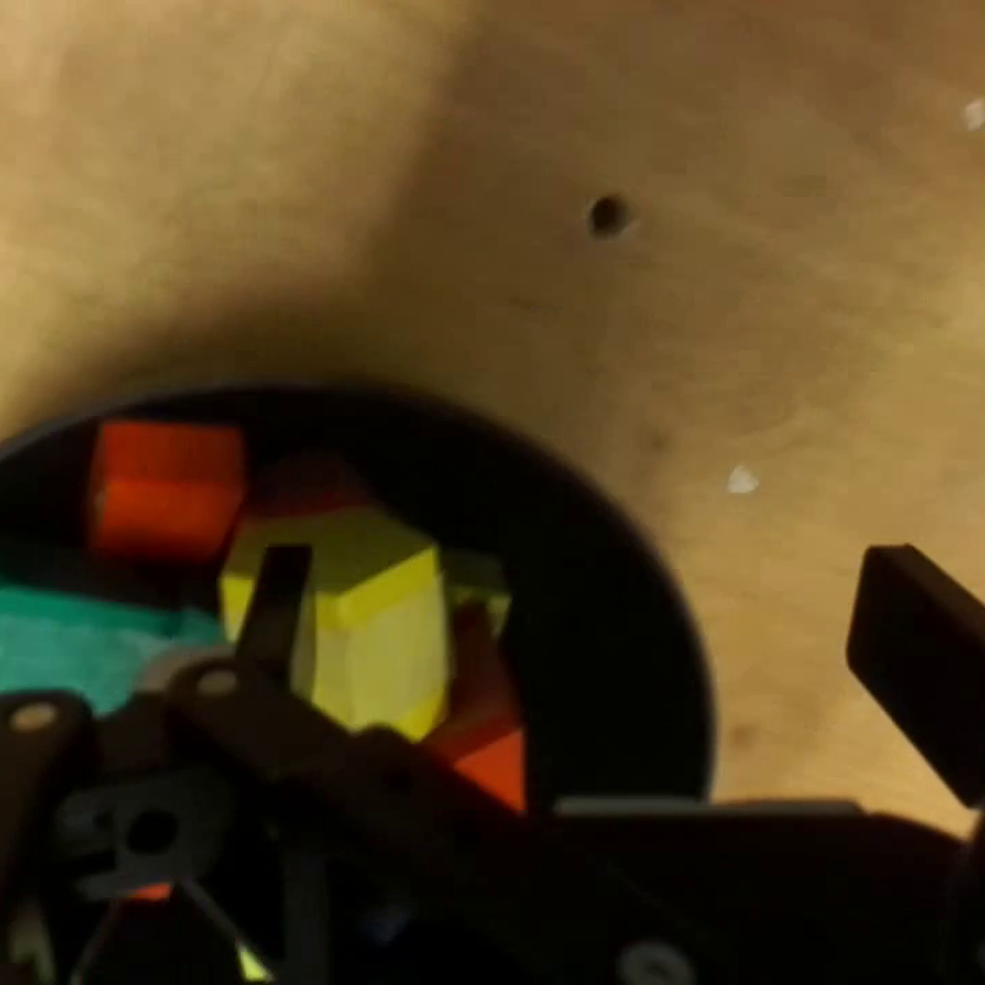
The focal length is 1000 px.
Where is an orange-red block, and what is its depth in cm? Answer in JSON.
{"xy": [170, 467], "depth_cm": 20.3}
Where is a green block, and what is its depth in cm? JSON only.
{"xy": [36, 617], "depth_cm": 18.3}
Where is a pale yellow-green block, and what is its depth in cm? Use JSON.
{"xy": [383, 661], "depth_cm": 18.7}
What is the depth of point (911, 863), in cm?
8.8
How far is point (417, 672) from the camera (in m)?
0.194
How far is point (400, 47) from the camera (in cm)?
20.7
